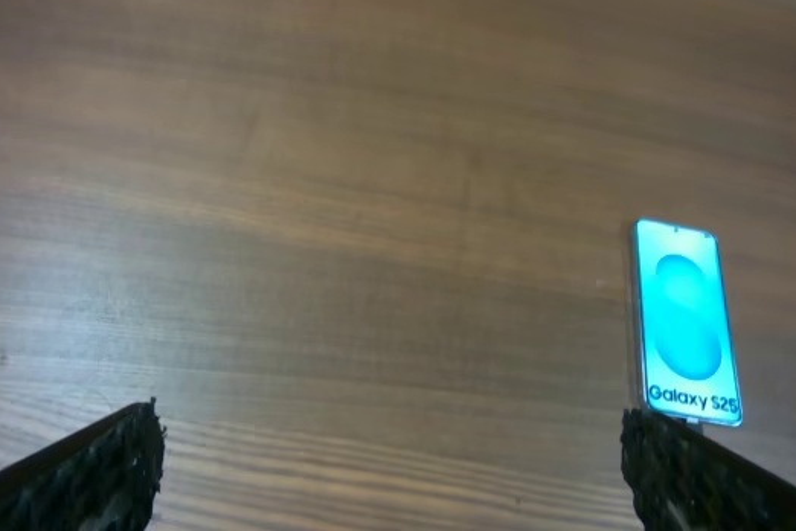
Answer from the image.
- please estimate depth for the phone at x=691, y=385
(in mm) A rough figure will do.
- 335 millimeters.
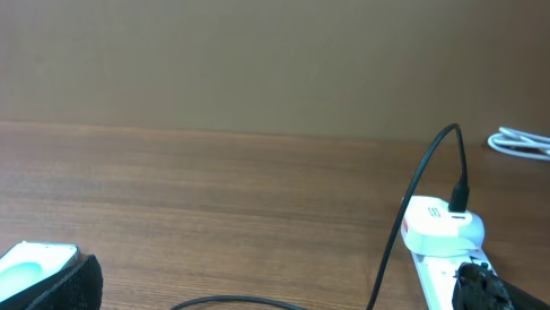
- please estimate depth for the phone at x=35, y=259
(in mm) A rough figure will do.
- 345 millimeters.
